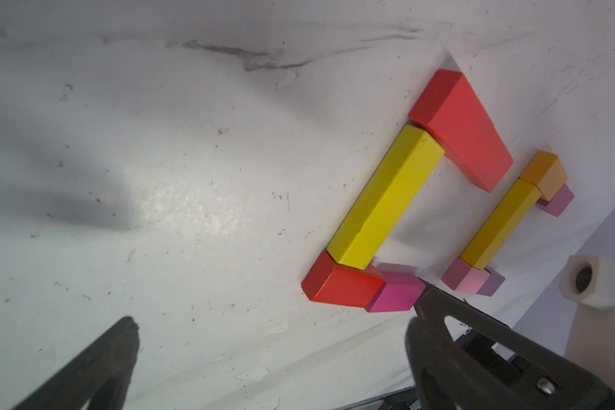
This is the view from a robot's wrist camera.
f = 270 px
How far must I translate sideways so my jaws align with the magenta block @ (402,289)?
A) 10 centimetres right B) 10 centimetres left

A) 10 centimetres right

So is the lemon yellow block @ (413,157) closer to the fingertips, or the red block @ (447,110)?
A) the red block B) the lemon yellow block

B) the lemon yellow block

camera to the magenta block @ (402,289) distance pls
A) 15 centimetres B) 22 centimetres C) 7 centimetres D) 10 centimetres

B) 22 centimetres

